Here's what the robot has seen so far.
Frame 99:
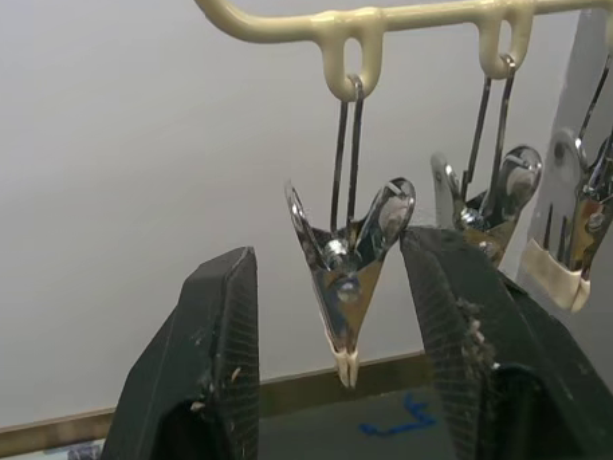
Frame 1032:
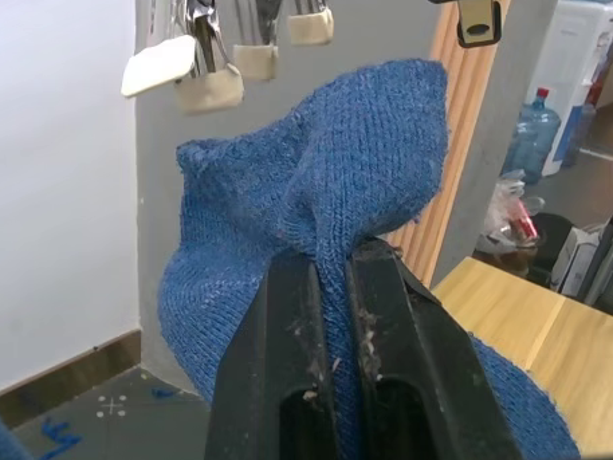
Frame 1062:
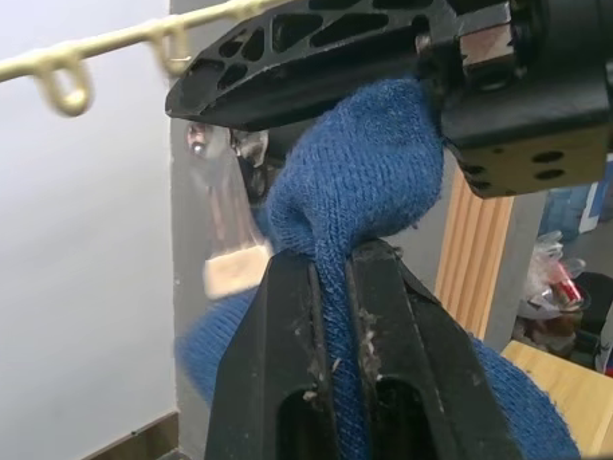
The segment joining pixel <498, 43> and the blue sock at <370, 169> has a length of 3.2 centimeters.
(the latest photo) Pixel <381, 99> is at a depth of 10.4 centimeters.
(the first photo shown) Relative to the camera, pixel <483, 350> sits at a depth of 6.7 centimeters.
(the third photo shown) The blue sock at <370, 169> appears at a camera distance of 9.7 centimeters.
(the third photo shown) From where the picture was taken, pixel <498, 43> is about 9.7 centimeters away.
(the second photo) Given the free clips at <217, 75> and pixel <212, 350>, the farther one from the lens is the free clips at <217, 75>.
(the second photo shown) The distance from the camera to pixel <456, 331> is 7.4 centimeters.
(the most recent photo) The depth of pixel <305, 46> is 12.0 centimeters.
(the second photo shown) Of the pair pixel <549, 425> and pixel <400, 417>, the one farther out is pixel <549, 425>.
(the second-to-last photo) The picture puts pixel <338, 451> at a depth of 6.4 centimeters.
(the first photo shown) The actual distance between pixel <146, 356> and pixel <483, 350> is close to 4.5 centimeters.
